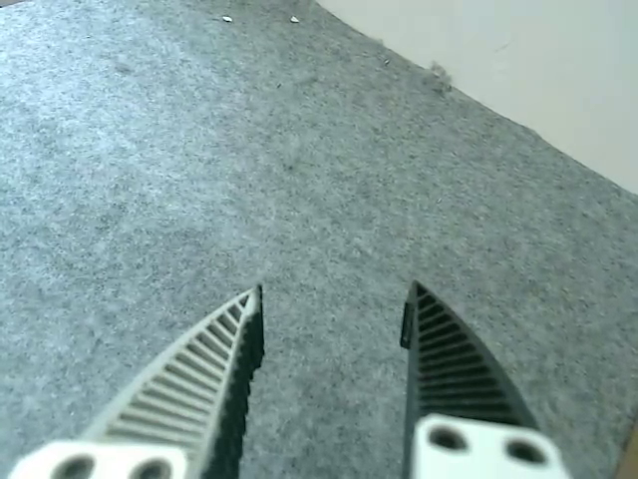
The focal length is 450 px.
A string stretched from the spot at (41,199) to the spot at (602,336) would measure 14 in.
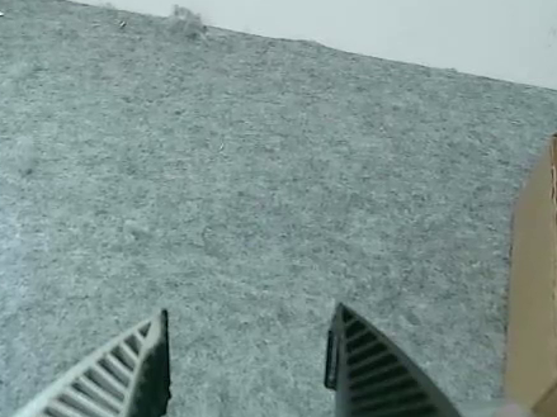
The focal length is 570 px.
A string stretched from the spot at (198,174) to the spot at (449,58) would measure 9 in.
